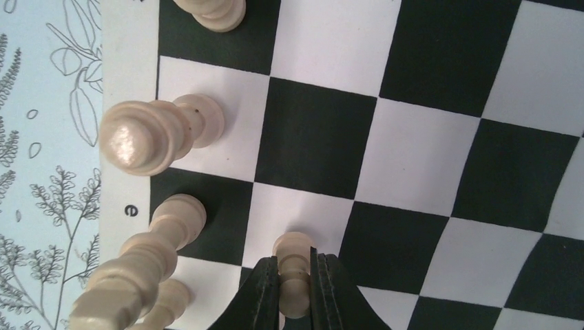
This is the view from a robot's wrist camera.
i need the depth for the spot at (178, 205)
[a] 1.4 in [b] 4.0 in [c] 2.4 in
b
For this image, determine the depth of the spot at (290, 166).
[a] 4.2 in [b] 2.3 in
a
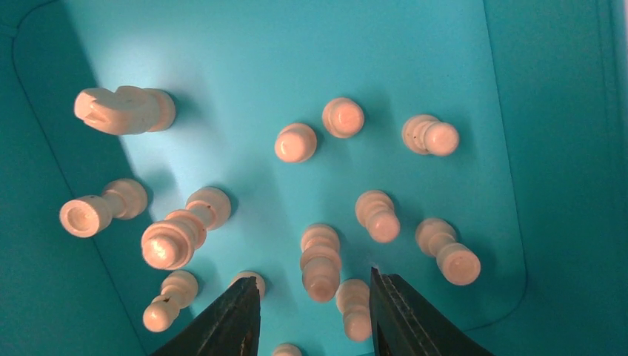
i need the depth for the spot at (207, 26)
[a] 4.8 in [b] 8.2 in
a
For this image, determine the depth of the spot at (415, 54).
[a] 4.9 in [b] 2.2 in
a
